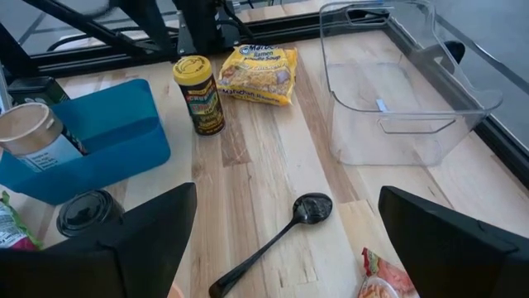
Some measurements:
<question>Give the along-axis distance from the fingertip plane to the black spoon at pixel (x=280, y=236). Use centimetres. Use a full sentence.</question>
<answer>Along where the gripper points, the separation between its tips and the black spoon at pixel (x=280, y=236) is 15.0 centimetres.</answer>
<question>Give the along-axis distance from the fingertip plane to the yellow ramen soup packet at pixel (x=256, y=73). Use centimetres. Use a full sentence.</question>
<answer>Along where the gripper points, the separation between its tips and the yellow ramen soup packet at pixel (x=256, y=73) is 35.0 centimetres.</answer>
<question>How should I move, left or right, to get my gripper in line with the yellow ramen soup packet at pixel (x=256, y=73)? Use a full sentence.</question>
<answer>Horizontally, the yellow ramen soup packet at pixel (x=256, y=73) is offset from the gripper to the left.</answer>
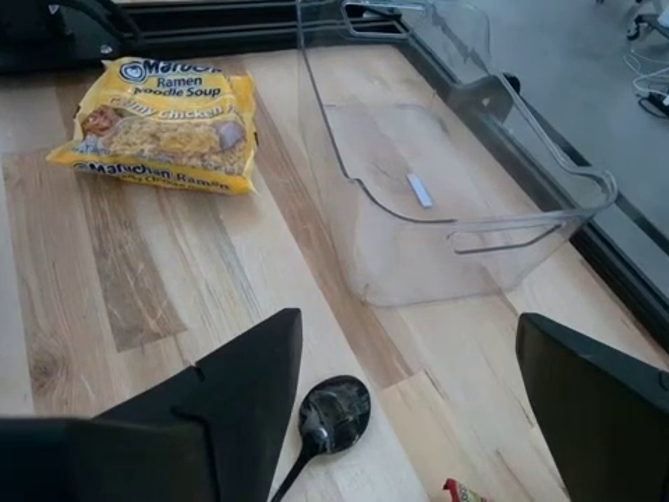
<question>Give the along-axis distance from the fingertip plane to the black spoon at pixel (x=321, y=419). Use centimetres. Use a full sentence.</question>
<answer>Along where the gripper points, the separation between its tips and the black spoon at pixel (x=321, y=419) is 11.1 centimetres.</answer>
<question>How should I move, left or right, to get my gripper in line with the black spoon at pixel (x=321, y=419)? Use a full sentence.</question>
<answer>Horizontally, the black spoon at pixel (x=321, y=419) is offset from the gripper to the left.</answer>
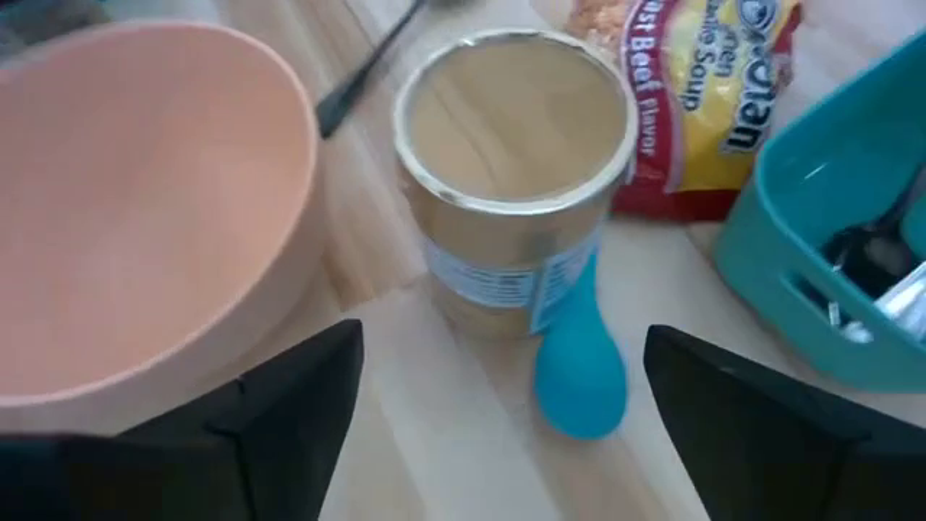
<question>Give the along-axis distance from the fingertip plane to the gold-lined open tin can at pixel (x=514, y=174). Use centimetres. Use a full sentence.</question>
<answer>Along where the gripper points, the separation between its tips and the gold-lined open tin can at pixel (x=514, y=174) is 1.5 centimetres.</answer>
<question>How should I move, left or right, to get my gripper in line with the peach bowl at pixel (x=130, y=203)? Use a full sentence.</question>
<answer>Horizontally, the peach bowl at pixel (x=130, y=203) is offset from the gripper to the left.</answer>
